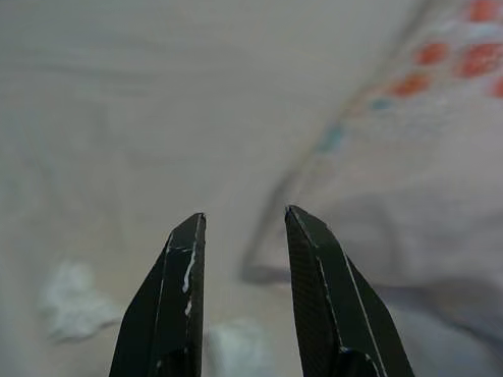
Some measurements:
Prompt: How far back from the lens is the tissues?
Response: 35.5 cm.

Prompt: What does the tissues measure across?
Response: 5.1 cm.

